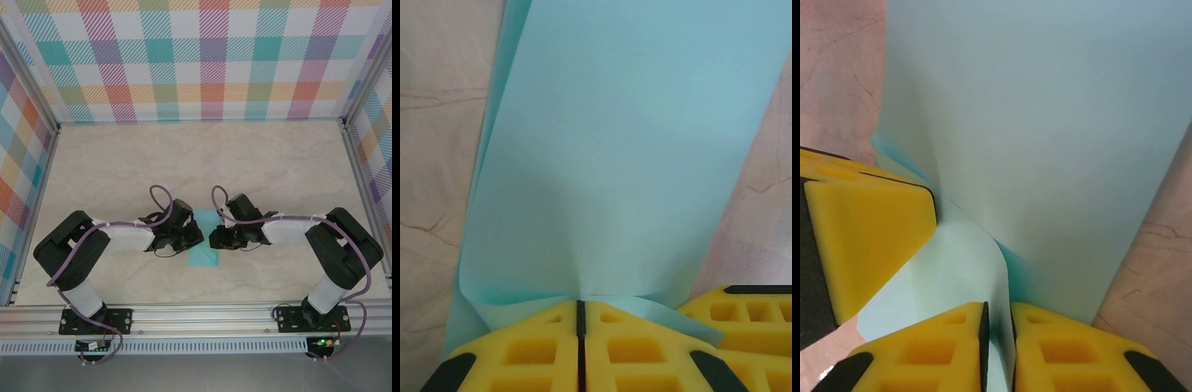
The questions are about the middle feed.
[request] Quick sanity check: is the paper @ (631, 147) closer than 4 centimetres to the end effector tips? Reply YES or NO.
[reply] NO
